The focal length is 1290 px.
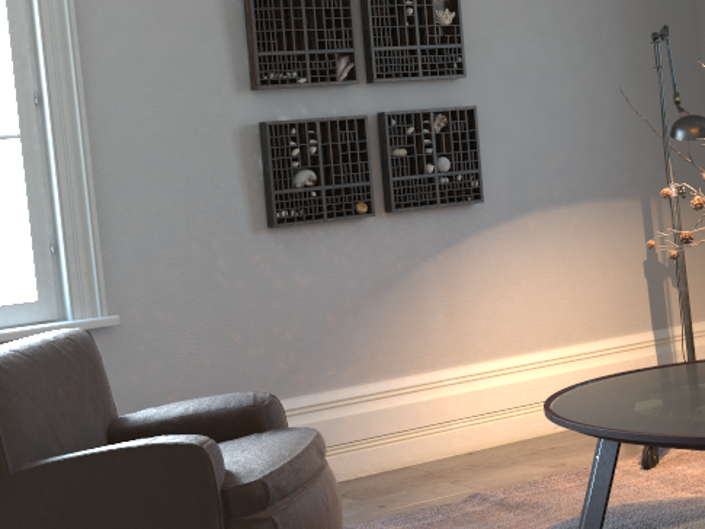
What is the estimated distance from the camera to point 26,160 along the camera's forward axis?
458cm

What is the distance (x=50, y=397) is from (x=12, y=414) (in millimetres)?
226

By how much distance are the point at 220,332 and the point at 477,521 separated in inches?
50.5

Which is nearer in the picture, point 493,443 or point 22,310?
point 22,310

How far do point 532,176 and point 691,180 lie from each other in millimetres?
956

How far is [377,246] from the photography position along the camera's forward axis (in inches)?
209

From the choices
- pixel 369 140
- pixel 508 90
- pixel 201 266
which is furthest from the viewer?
pixel 508 90

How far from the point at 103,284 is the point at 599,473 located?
6.59 ft

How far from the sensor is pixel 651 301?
19.9 feet

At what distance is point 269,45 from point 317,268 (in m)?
0.90

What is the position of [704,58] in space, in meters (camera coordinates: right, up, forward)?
(1.69, 0.99, 6.27)

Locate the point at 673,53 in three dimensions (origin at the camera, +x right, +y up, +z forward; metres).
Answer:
(1.53, 1.01, 6.18)

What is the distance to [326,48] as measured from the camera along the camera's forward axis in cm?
512

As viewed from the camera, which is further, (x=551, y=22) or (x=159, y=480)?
(x=551, y=22)

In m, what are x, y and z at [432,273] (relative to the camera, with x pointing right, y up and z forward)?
(0.33, -0.04, 5.44)

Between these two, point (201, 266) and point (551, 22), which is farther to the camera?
point (551, 22)

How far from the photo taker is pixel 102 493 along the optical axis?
10.5ft

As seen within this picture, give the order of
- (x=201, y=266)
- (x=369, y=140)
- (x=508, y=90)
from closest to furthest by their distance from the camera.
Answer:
(x=201, y=266) < (x=369, y=140) < (x=508, y=90)

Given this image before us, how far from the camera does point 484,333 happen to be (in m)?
5.57

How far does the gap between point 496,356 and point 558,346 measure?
1.14ft

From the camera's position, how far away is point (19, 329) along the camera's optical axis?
14.7 ft

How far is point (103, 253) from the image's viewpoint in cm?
469

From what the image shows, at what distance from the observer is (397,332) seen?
210 inches
